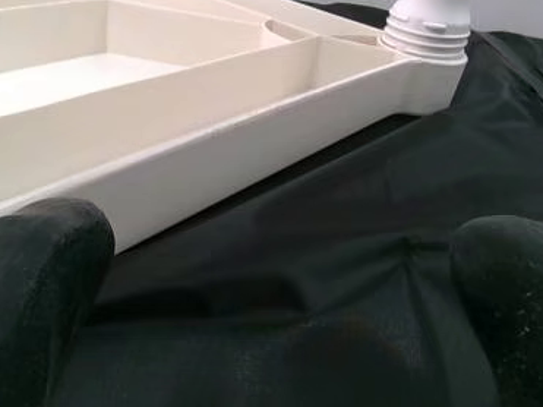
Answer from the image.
Query: Measure how much further back the spot at pixel <510, 173> is relative to the spot at pixel <161, 226>. (in centimeters) Format: JSON
Result: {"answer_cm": 8}
Query: If I'm looking through this camera, how far away is the spot at pixel <313, 350>, in centimeters? Format: JSON
Result: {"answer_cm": 17}
Query: How much more distant from the viewpoint is the spot at pixel <343, 191> than the spot at pixel <520, 322>, in centimeters? Format: JSON
Result: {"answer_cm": 17}
Query: Find the depth of the spot at pixel <474, 90>. (in centimeters) Format: JSON
Result: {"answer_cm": 41}
Query: Along the viewing direction, how far away is the spot at pixel <248, 141>, in centimeters? Format: JSON
Result: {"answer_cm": 25}
Query: I need the actual distance from the spot at pixel <343, 191> to the spot at pixel <474, 90>, not the on-screen one. (in centimeters) Format: JSON
Result: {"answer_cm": 21}
